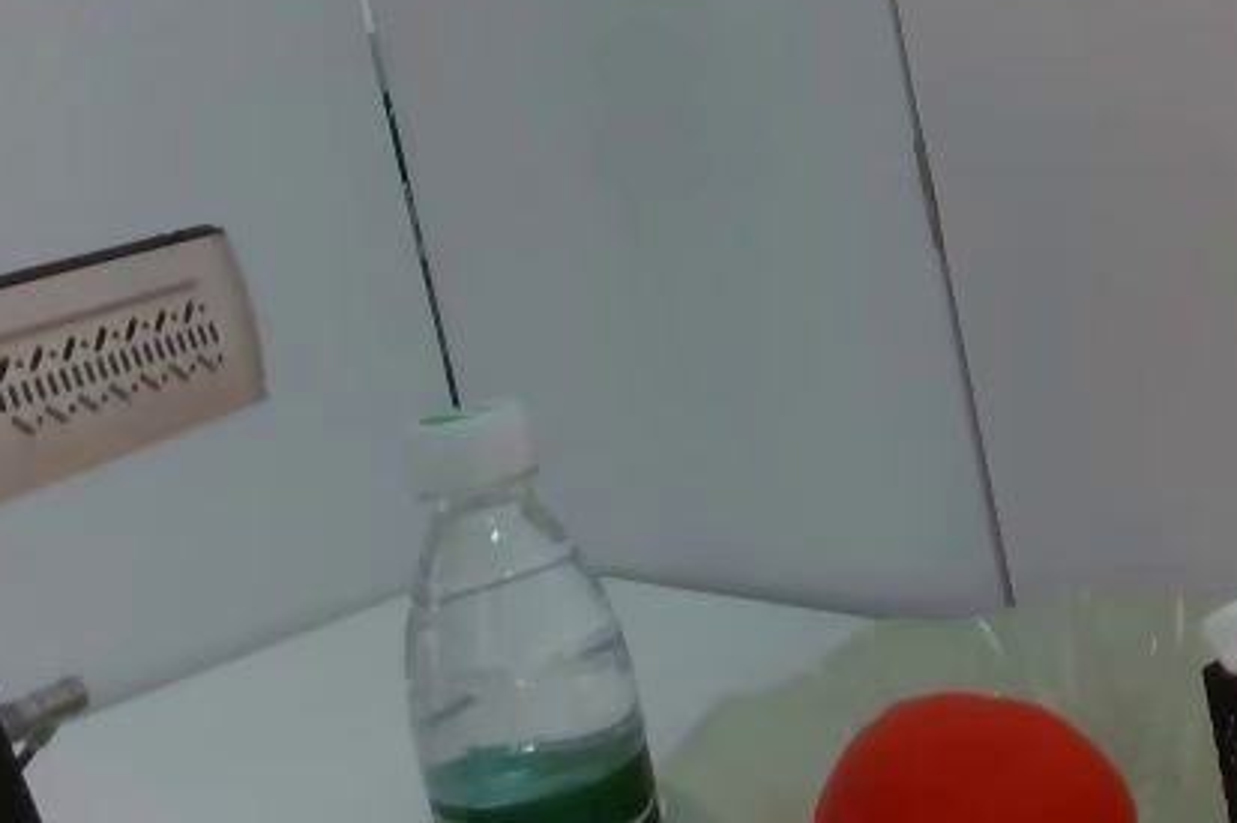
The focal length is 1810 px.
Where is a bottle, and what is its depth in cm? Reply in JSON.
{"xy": [534, 731], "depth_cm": 46.0}
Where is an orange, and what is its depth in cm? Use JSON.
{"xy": [977, 815], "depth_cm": 47.7}
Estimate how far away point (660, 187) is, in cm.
88.1
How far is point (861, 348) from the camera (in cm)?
80.1
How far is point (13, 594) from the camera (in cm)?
91.7
